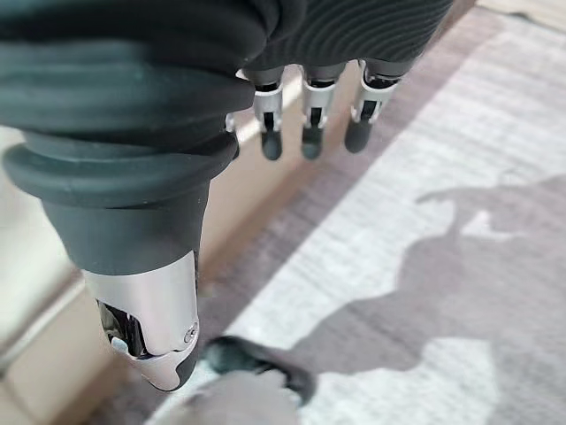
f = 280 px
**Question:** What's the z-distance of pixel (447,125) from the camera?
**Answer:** 62.7 centimetres

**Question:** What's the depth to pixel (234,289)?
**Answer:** 54.4 centimetres

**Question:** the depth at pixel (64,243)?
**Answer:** 6.8 centimetres

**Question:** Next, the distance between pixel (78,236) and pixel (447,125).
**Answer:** 75.2 centimetres

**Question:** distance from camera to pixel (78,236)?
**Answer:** 6.3 centimetres

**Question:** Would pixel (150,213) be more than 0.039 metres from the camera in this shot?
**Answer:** Yes

